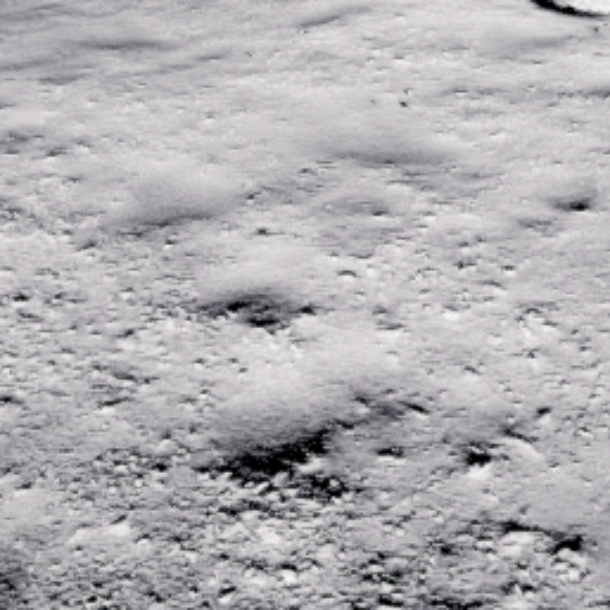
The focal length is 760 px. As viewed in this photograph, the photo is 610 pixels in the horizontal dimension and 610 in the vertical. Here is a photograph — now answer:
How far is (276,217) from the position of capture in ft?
16.7

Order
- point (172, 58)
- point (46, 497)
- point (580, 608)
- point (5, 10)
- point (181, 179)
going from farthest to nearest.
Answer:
point (5, 10) → point (172, 58) → point (181, 179) → point (46, 497) → point (580, 608)

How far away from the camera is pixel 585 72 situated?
22.1 ft

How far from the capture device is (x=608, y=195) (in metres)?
5.11

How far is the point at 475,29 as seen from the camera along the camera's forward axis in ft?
24.7

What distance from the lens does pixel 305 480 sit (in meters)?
3.43

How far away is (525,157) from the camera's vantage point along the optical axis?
5568 millimetres

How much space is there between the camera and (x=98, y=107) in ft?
21.8

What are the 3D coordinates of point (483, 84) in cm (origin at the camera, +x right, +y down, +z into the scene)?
(161, -202, 668)

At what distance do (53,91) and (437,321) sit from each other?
4.76 meters

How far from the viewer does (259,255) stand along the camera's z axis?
4.77 metres

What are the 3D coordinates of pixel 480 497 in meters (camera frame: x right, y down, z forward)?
(0.72, 0.77, 3.32)

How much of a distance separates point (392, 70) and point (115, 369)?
4307 mm

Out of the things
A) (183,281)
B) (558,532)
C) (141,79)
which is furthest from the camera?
(141,79)

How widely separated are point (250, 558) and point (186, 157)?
3502 millimetres

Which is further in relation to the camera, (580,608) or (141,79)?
(141,79)

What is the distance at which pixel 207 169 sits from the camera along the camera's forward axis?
5649mm

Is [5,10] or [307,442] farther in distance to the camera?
[5,10]

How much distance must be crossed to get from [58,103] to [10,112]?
0.43 metres

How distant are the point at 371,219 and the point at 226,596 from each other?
2706 mm

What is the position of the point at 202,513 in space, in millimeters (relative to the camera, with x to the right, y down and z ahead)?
(-428, 834, 3308)

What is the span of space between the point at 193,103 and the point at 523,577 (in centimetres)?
491

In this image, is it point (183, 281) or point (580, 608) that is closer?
point (580, 608)
